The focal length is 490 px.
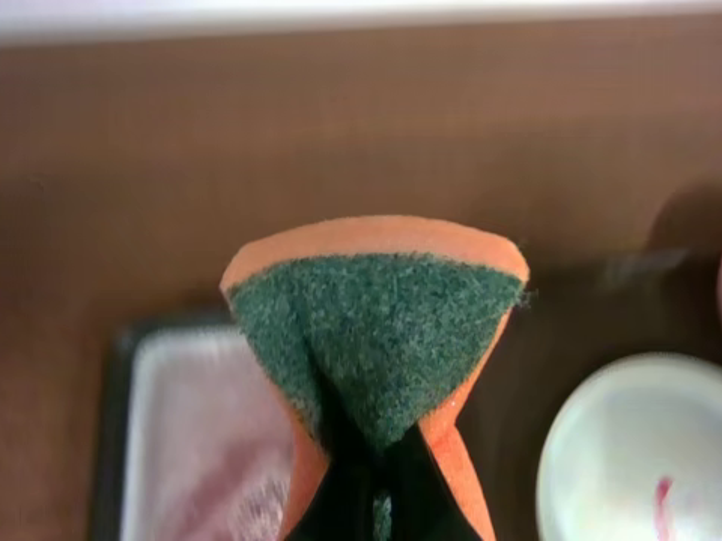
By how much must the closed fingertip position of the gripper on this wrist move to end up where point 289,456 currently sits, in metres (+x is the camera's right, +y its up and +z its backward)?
(-0.048, -0.080, -0.207)

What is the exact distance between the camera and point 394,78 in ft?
1.548

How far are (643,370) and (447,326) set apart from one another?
32.1 cm

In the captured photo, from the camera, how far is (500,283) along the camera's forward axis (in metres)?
0.082

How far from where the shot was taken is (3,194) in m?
0.394

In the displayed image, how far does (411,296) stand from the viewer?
0.080m

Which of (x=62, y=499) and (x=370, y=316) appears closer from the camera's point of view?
(x=370, y=316)

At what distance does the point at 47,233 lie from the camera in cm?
38.1

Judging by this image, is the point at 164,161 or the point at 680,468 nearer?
the point at 680,468

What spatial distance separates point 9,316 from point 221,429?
0.176m

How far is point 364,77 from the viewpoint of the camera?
0.471 meters

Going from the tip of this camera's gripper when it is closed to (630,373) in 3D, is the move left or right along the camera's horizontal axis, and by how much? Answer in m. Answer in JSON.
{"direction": "right", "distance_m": 0.187}

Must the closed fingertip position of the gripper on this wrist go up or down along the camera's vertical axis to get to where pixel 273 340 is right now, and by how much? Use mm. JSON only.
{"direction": "up", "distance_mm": 22}

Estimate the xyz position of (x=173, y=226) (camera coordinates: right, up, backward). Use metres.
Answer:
(-0.145, 0.034, -0.388)

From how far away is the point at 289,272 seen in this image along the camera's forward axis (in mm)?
83

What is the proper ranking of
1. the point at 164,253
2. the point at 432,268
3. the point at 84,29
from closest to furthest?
the point at 432,268 → the point at 164,253 → the point at 84,29

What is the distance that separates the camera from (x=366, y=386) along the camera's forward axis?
0.082 meters

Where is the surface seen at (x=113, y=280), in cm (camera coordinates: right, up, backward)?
(-18.0, -0.7, -36.6)

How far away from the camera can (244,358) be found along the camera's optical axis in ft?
1.079

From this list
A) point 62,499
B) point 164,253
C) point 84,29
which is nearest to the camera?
point 62,499

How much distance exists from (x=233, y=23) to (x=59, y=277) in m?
0.297

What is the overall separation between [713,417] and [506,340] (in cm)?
15.2

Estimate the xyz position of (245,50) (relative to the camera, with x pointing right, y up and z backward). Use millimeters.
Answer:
(-111, 213, -479)

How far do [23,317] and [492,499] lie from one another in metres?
0.340

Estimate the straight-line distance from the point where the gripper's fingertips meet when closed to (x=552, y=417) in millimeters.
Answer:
276

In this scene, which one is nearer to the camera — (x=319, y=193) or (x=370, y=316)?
(x=370, y=316)

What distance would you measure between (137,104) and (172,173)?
0.280 ft
